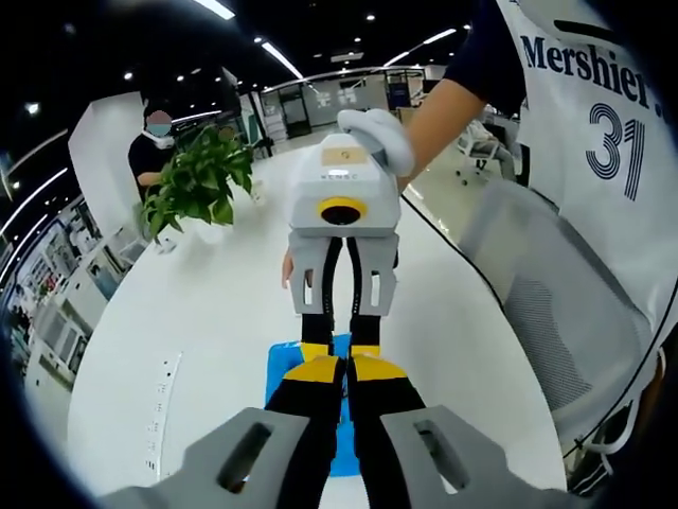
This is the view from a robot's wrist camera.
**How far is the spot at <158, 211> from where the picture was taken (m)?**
0.435 metres

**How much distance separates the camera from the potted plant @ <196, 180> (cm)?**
44.1 centimetres

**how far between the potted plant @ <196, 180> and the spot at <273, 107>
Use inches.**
246.1 inches

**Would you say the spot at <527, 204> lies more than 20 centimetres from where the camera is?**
Yep

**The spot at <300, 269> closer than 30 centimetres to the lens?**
Yep

